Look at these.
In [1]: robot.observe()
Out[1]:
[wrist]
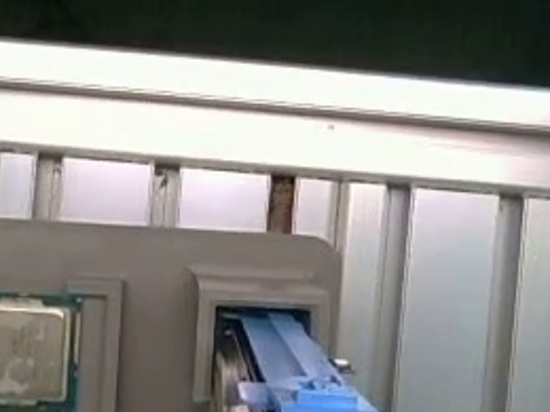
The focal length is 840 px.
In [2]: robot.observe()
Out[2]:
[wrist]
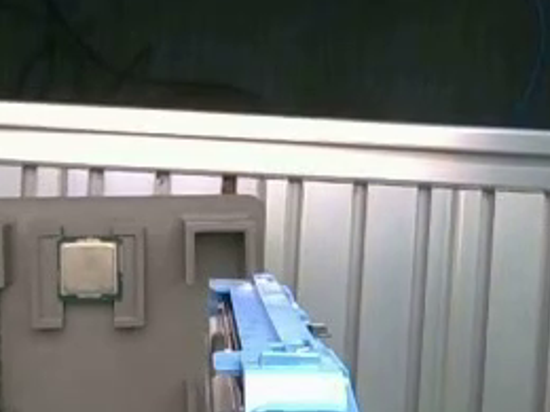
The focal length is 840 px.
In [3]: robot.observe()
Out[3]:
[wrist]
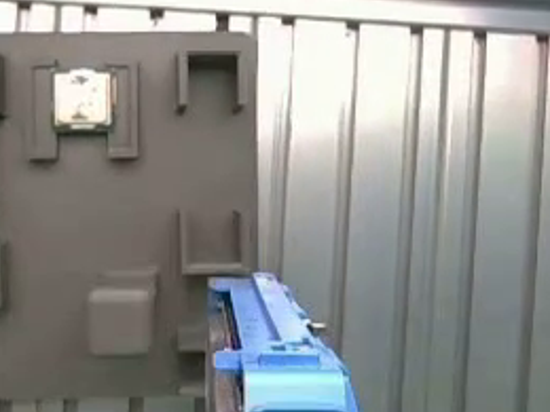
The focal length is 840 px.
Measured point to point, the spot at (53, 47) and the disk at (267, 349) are 36.7 cm apart.
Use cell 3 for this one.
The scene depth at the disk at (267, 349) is 16.0 cm.
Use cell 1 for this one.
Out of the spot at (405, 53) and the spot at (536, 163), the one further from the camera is the spot at (405, 53).
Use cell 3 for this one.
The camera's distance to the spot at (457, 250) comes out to 52.5 cm.
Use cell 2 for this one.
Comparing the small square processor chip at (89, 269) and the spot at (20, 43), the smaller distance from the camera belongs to the small square processor chip at (89, 269).
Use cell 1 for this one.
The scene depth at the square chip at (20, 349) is 25.8 cm.
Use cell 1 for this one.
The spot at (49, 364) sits 25.9 cm from the camera.
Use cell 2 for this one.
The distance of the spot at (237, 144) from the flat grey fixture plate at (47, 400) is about 18.9 cm.
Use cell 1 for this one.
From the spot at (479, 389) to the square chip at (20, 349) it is 15.5 cm.
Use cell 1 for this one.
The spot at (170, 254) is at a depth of 27.6 cm.
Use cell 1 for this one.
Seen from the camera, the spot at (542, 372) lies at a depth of 29.8 cm.
